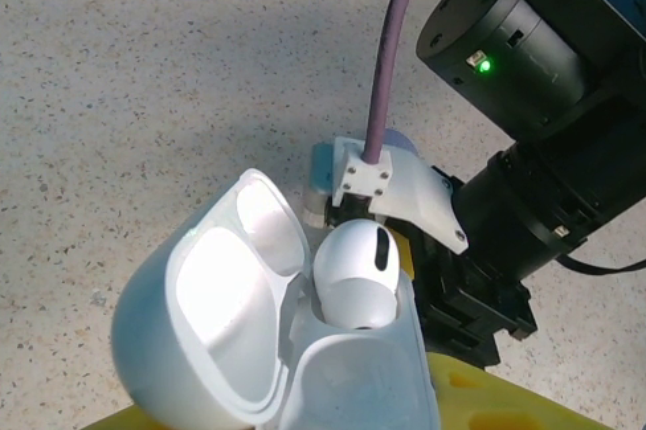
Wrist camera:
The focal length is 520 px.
- Going by the image alone, is the lid on the right or the left of the glossy white earbud?
= left
- Against the charging case at (224, 343), is the glossy white earbud positioned right or left in this shot?
= right
- Quick one: the glossy white earbud narrower than 30 millimeters?
= Yes.
